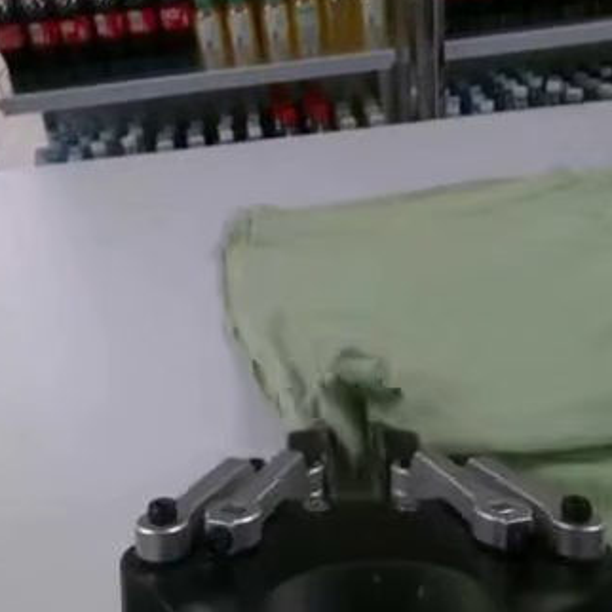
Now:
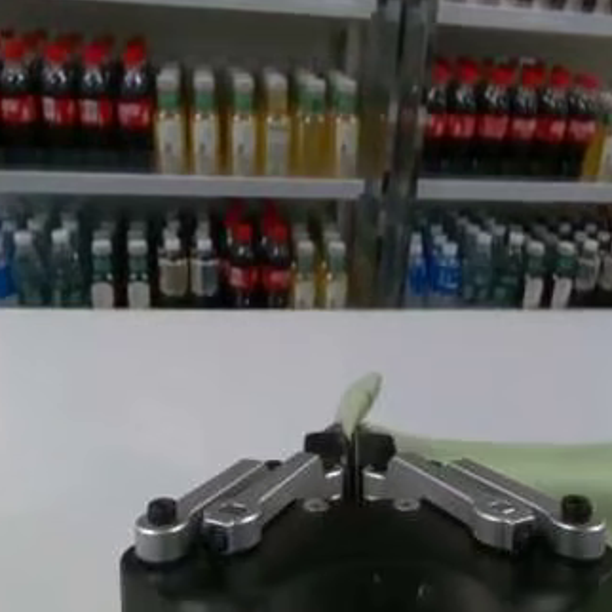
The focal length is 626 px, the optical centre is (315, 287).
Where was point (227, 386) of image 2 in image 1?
[248, 186]
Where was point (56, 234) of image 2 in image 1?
[125, 140]
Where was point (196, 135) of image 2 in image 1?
[233, 29]
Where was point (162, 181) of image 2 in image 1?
[209, 77]
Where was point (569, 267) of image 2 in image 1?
hidden
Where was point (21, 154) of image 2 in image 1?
[85, 71]
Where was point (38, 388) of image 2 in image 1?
[113, 201]
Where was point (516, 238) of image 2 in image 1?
[553, 87]
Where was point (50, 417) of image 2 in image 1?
[122, 214]
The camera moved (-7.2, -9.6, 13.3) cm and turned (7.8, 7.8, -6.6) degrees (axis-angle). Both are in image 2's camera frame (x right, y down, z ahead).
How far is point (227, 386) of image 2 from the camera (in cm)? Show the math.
Match in image 1: (248, 186)
Lens distortion: small
Corrected for the turn = (248, 186) rotated by (-7.8, -7.8, 6.6) degrees = (169, 259)
Disparity in y = 259 - 386 = -127 px
Pixels from centre = 259 - 287 = -28 px
Depth = (focal length × move down - pixels from centre × move ahead) / disparity = (626 × (-9.6) - (-28) × 13.3) / (-127) = (-6009.6 - (-372.4)) / (-127) = -5637.2 / (-127) = 44.4 cm
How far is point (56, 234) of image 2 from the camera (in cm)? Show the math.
Match in image 1: (125, 140)
Lens distortion: small
Corrected for the turn = (125, 140) rotated by (-7.8, -7.8, 6.6) degrees = (48, 196)
Disparity in y = 196 - 234 = -38 px
Pixels from centre = 196 - 287 = -91 px
Depth = (focal length × move down - pixels from centre × move ahead) / disparity = (626 × (-9.6) - (-91) × 13.3) / (-38) = (-6009.6 - (-1210.3)) / (-38) = -4799.3 / (-38) = 126.3 cm
